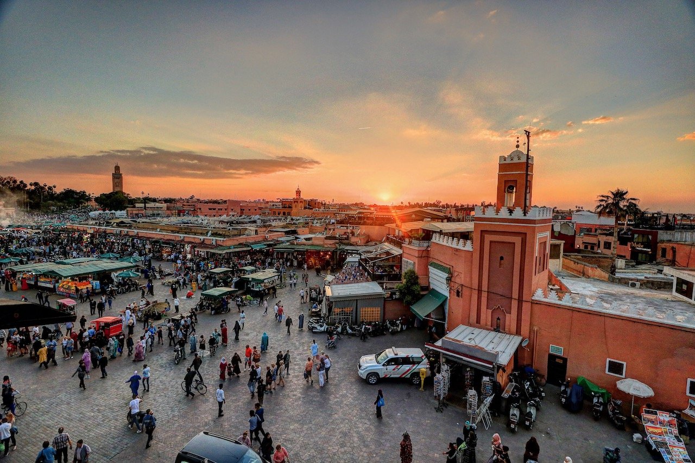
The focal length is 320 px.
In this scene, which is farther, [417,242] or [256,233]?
[256,233]

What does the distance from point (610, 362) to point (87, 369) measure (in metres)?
19.8

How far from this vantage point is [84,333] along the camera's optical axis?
1545 cm

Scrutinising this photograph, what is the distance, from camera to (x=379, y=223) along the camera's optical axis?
1658 inches

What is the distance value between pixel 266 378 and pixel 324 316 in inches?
295

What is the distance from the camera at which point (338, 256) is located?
36375 mm

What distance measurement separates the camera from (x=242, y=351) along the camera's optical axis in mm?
15125

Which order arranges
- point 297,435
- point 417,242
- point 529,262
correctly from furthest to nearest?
point 417,242, point 529,262, point 297,435

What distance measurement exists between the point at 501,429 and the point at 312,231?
44.9 meters

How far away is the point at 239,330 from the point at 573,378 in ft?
49.8

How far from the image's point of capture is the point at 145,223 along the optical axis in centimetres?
5072

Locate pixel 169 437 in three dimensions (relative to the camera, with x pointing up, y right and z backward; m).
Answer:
(-6.08, -5.27, -9.32)

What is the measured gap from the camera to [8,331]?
14961 mm

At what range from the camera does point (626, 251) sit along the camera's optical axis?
29.8 metres

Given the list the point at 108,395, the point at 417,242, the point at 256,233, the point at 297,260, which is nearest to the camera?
the point at 108,395

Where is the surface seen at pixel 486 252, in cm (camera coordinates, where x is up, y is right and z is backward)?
(-98, 644, -1463)

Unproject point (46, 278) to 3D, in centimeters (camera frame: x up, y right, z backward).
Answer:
(-348, -2237, -2347)

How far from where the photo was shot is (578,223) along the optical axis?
42281 mm

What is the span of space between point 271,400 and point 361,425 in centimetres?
348

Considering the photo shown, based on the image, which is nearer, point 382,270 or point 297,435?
point 297,435

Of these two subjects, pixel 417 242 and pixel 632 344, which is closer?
pixel 632 344

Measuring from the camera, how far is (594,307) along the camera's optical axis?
467 inches

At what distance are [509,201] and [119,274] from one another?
1108 inches
